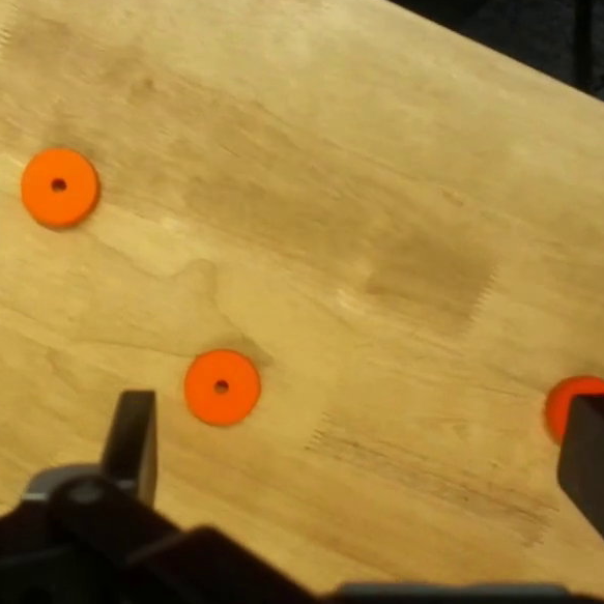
- Any idea how wide the orange disc at x=224, y=386 is in cm? Round it. Tell me briefly.
- Best guess: 4 centimeters.
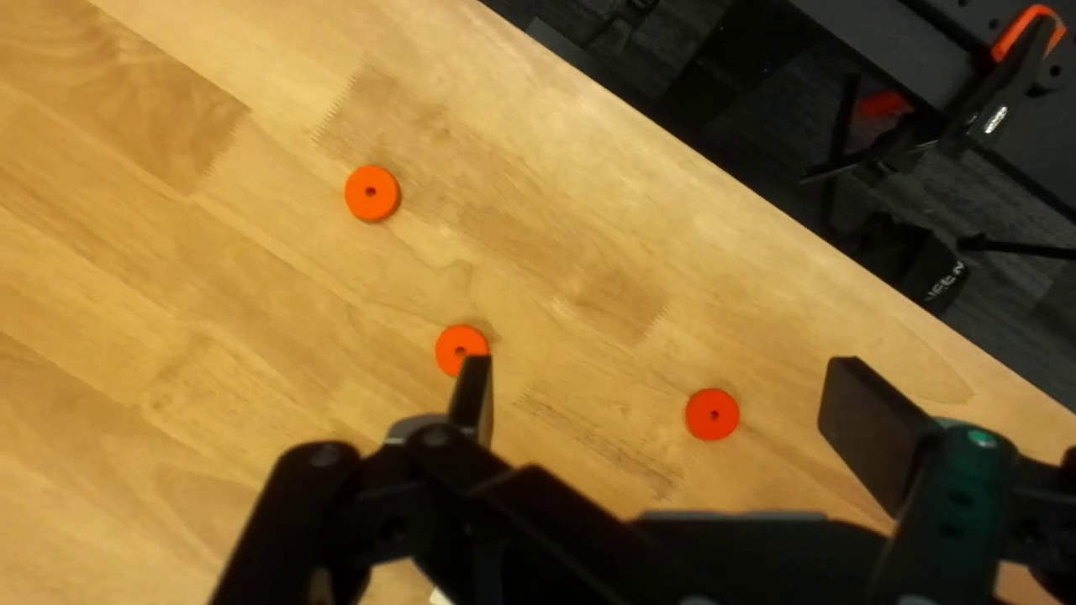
- Any idea how wide the round orange disc at x=711, y=412 is in cm? Round it. Tell me briefly.
- Best guess: 4 centimeters.
